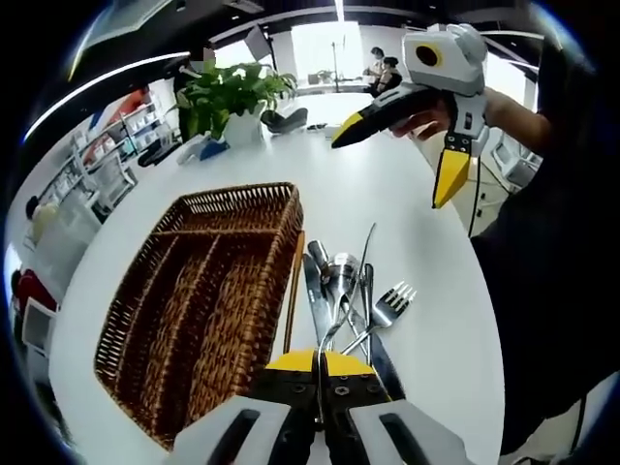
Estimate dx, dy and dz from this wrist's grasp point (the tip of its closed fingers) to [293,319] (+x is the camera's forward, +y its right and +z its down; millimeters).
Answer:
(81, -27, 22)

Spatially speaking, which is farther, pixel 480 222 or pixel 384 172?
pixel 480 222

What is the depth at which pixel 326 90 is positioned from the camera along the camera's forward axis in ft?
7.516

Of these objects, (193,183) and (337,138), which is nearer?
(337,138)

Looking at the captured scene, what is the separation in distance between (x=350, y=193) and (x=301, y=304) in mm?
209

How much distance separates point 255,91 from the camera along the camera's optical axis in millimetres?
407

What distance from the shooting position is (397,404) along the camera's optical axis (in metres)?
0.053

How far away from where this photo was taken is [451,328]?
0.571ft

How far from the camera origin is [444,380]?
0.142 meters

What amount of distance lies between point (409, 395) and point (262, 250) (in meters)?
0.232

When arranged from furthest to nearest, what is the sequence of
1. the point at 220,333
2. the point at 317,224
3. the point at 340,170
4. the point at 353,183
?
the point at 340,170
the point at 353,183
the point at 317,224
the point at 220,333

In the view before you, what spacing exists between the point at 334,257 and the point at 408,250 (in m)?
0.096

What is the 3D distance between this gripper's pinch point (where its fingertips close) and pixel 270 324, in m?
0.082

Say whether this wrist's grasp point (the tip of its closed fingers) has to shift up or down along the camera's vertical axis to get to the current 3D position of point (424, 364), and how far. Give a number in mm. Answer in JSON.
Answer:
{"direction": "down", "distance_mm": 60}

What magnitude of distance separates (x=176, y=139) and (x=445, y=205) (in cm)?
440.2

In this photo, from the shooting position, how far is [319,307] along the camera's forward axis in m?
0.210

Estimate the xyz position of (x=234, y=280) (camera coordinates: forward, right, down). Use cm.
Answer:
(23.7, -10.7, 3.8)

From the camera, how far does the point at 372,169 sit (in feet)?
1.262

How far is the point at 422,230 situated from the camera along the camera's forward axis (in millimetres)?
267

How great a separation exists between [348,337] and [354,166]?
0.339 m

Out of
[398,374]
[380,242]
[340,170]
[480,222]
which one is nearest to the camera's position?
[398,374]

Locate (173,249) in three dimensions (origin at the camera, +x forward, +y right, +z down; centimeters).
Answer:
(23.6, -20.9, -0.1)

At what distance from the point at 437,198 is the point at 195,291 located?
0.241 metres

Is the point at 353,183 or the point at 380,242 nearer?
the point at 380,242

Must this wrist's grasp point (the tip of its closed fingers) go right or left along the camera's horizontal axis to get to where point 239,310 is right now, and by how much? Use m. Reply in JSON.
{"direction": "left", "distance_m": 0.089}

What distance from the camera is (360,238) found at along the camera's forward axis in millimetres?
268

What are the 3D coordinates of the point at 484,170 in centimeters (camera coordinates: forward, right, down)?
(170.4, 193.6, -93.5)
